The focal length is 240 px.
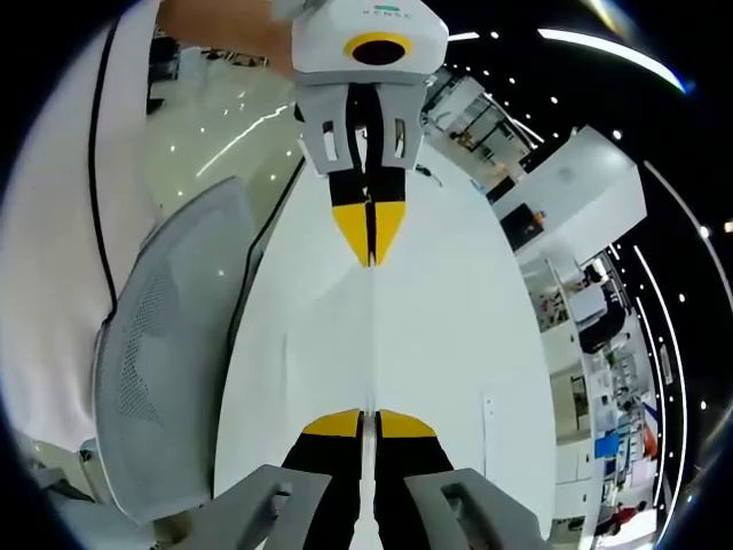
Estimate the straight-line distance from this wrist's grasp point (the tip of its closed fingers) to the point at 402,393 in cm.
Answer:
32.8

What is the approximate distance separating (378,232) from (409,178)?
2.887 feet

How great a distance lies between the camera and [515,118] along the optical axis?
12.054 feet

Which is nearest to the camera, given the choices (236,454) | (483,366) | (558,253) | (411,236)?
(236,454)

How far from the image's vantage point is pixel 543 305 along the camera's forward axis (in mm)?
3152

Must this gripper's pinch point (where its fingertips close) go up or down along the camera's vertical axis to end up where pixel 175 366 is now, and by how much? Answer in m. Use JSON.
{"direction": "down", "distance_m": 0.030}

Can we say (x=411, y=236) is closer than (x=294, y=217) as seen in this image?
No

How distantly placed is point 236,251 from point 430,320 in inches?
17.18

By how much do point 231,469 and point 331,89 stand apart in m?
0.41

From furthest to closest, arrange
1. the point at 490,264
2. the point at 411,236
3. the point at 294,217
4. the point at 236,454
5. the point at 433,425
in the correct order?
the point at 490,264 → the point at 411,236 → the point at 294,217 → the point at 433,425 → the point at 236,454

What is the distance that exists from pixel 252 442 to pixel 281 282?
0.869 feet

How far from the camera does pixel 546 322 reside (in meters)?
3.01

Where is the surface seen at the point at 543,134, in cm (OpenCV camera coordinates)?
(375.0, -342.4, 325.5)

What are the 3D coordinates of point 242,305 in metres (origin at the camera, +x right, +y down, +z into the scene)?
(-0.200, 0.016, 0.351)

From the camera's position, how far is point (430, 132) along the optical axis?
175.07 inches

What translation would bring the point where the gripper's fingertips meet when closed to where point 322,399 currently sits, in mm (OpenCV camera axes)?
(-81, 105, 217)

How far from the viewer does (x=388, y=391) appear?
0.41 m

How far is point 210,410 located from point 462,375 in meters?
0.52

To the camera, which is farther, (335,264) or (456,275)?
(456,275)

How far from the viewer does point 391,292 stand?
1.740 ft

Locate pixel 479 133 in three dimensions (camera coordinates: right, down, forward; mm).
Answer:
(2743, -3967, 4500)

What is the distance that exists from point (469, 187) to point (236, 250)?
1.50 m

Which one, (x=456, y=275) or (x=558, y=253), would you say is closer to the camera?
(x=456, y=275)

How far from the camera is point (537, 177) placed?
2271 millimetres

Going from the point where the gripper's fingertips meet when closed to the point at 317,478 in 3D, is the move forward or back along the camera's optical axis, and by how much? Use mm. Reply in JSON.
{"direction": "back", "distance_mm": 76}

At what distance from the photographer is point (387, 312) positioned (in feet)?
1.64

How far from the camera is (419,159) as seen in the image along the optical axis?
44.11 inches
